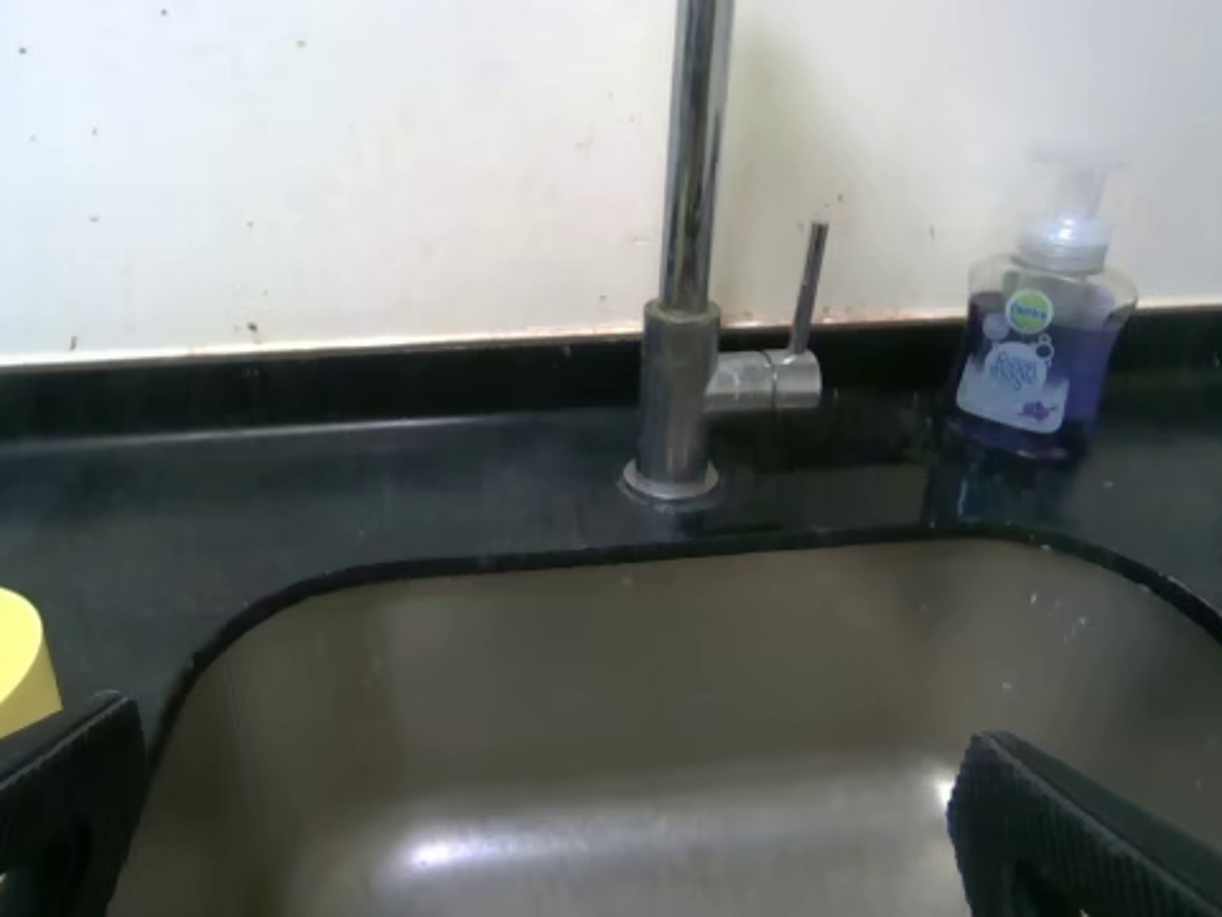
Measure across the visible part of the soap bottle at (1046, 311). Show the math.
True size ≈ 15.8 cm
Edge pixels: (1007, 449), (1088, 165)
Apparent size = √((1088 - 1007)² + (449 - 165)²) = 295 px
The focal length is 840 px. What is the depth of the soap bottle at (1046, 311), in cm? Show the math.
Distance from the camera = focal length · true size / apparent size = 840 · 15.8 / 295 = 45.0 cm
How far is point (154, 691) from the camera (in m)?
0.320
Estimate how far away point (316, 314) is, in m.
0.482
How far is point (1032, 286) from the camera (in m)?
0.449
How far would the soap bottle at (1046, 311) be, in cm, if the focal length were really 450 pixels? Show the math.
Distance from the camera = focal length · true size / apparent size = 450 · 15.8 / 295 = 24.1 cm
